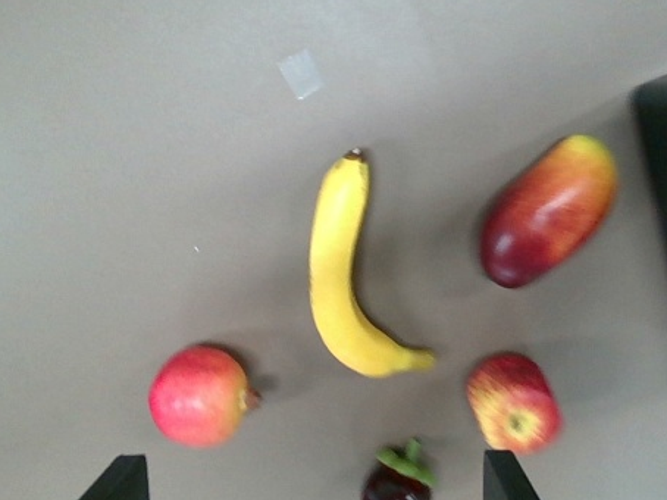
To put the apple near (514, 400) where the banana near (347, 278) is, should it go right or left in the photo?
left

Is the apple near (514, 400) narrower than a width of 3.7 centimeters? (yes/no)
no

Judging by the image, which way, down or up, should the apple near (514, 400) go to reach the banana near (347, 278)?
up

